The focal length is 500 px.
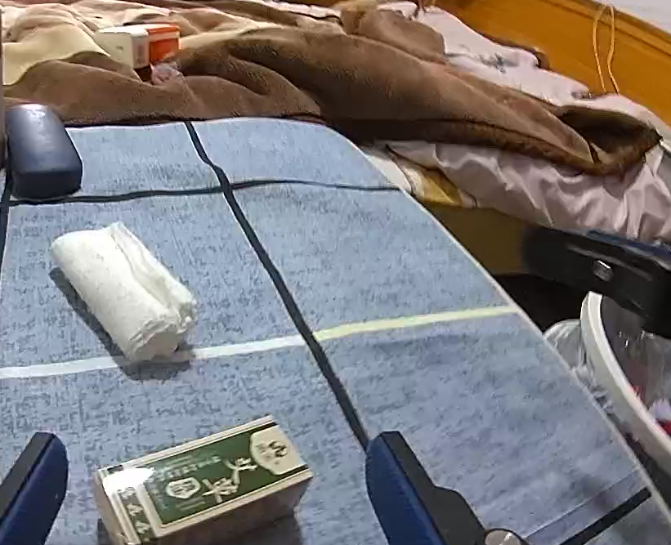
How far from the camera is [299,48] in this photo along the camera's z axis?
29.09 inches

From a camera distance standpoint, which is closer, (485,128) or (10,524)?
(10,524)

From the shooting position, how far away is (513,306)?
0.337 m

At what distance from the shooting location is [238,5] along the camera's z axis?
5.070 ft

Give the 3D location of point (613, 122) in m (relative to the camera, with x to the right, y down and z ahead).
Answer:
(0.615, -0.322, 0.933)

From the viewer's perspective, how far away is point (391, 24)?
1105 mm

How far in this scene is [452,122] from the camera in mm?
765

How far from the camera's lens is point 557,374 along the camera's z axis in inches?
11.37

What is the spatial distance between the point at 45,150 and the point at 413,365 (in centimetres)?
29.5

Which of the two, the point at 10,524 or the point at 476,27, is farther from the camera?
the point at 476,27

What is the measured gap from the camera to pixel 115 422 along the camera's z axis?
0.190m

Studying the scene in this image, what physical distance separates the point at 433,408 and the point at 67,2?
1694mm

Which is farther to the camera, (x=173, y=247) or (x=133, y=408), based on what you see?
(x=173, y=247)

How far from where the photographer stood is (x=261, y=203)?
0.362 meters

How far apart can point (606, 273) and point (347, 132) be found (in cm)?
67.8

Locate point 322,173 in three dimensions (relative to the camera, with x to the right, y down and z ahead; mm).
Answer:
(-9, -84, 426)

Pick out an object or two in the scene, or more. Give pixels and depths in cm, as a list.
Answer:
- rolled white paper wad [127,288]: 22.6 cm
- dark blue case [42,149]: 32.1 cm
- brown blanket [386,89]: 74.6 cm
- white lined bin [630,390]: 28.8 cm

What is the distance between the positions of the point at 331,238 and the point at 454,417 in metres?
0.154
